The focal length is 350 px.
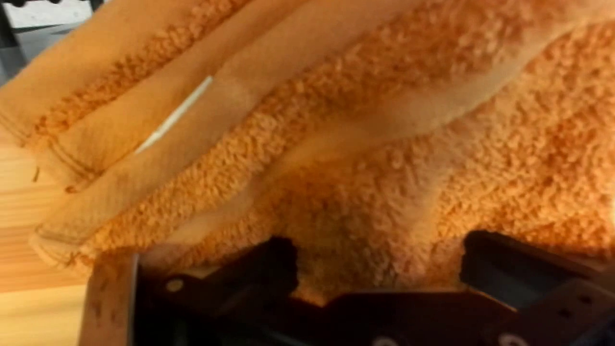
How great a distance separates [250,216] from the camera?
0.118m

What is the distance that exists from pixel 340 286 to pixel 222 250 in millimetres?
42

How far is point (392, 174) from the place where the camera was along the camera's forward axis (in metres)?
0.104

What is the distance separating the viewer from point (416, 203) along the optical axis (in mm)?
107

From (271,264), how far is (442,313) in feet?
0.159

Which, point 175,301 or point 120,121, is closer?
point 175,301

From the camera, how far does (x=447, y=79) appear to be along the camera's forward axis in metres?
0.096

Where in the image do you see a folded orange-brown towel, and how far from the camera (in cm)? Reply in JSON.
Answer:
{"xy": [384, 86], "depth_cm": 10.1}

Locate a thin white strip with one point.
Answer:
(175, 115)

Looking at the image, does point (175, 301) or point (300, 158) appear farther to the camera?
point (300, 158)

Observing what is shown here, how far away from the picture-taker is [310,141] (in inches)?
4.30

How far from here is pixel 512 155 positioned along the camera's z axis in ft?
0.338

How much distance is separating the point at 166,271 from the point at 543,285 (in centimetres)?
10.0

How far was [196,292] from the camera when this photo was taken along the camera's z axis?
93mm

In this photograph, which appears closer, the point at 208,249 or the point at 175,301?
the point at 175,301

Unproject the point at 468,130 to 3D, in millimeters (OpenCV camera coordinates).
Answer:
(46, -12, 100)

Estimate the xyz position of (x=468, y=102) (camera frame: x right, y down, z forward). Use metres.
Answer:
(0.045, -0.019, 0.097)

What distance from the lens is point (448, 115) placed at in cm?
9.9
